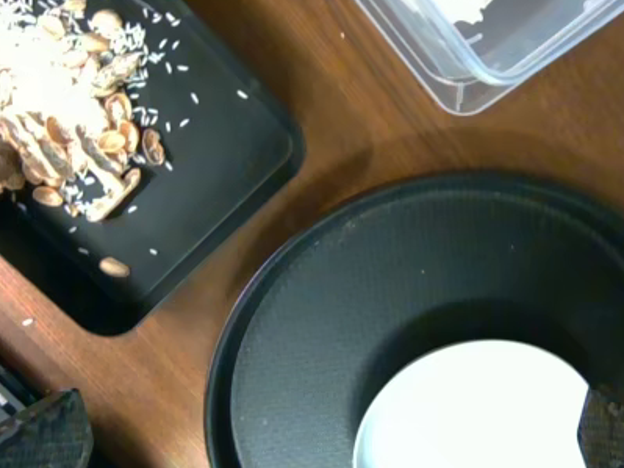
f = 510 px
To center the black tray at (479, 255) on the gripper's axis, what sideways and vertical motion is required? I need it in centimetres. right 9.9 centimetres; down 10.0 centimetres
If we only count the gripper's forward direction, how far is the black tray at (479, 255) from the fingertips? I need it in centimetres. roughly 24.5 centimetres
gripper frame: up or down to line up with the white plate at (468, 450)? down
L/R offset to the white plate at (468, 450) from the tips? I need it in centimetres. right 9.8 centimetres
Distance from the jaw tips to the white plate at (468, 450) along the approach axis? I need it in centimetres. roughly 20.3 centimetres
